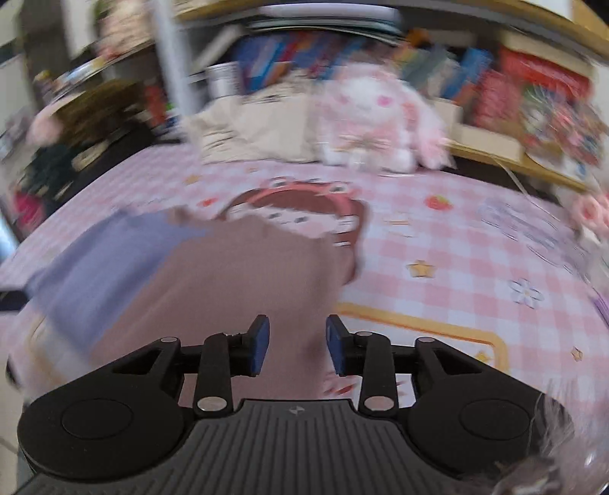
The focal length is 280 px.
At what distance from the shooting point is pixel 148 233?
1.134 ft

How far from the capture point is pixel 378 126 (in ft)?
1.222

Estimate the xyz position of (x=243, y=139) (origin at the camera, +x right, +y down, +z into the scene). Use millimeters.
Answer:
(-96, -217, 506)

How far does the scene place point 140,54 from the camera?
0.697 metres

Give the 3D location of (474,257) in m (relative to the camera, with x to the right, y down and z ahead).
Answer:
(0.202, 0.005, 0.274)

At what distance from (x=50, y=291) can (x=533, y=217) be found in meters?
0.711

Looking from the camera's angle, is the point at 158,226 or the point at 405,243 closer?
the point at 405,243

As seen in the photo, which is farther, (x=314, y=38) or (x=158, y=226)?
(x=314, y=38)

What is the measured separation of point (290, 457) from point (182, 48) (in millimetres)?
723

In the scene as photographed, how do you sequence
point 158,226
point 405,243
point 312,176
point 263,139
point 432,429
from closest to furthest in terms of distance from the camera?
point 432,429, point 405,243, point 158,226, point 312,176, point 263,139

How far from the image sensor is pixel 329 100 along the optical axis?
15.46 inches

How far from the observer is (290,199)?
0.390 metres

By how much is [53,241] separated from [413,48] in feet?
2.509

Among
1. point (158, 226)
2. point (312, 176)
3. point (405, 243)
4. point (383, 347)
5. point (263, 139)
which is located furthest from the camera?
point (263, 139)

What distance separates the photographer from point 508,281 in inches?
9.55

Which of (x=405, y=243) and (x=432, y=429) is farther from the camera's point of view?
(x=405, y=243)

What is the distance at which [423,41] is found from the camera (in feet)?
1.229

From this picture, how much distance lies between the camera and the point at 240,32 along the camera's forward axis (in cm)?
46.3

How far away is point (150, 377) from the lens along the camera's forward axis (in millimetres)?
62

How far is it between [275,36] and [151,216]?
438mm

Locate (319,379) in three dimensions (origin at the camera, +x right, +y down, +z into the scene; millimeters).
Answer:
(17, 86, 182)

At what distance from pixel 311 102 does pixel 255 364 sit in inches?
18.71

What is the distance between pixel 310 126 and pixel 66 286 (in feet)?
1.482
